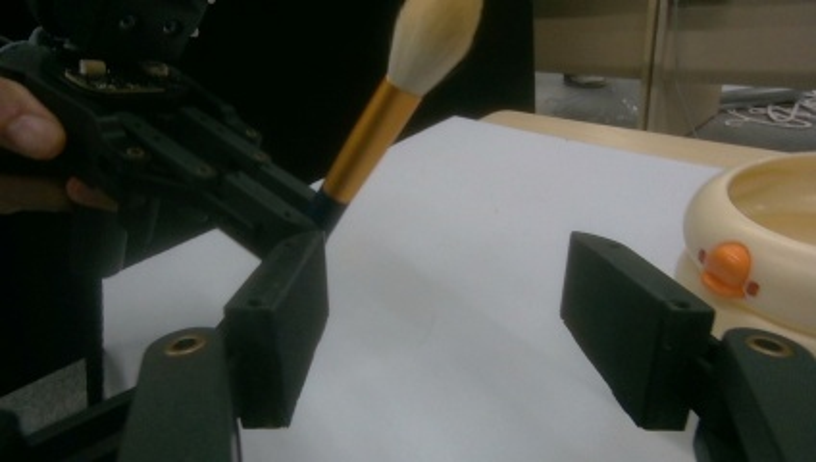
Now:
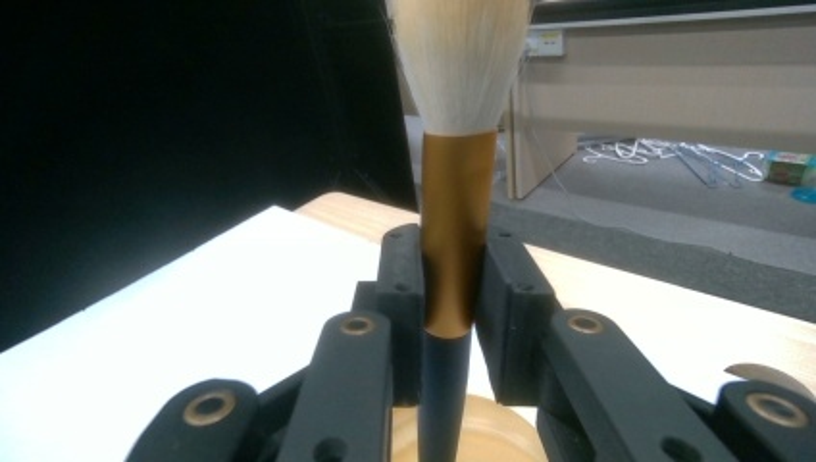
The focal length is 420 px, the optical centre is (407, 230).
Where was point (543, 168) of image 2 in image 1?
[682, 127]
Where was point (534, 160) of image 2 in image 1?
[669, 120]
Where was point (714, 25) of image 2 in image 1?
out of view
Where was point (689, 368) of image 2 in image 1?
out of view
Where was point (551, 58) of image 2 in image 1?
[709, 1]
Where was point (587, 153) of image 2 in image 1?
[731, 116]
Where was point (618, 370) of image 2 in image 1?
on the gripper
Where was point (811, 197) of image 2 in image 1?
out of view
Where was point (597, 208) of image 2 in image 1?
hidden
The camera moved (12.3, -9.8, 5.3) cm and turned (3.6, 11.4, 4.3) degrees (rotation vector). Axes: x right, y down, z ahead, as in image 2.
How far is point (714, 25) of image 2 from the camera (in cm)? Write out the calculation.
Match in image 1: out of view, so can't triangulate
Depth ~ 120.9 cm
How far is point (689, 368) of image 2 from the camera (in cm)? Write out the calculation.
Match in image 1: out of view, so can't triangulate
Depth ~ 28.4 cm
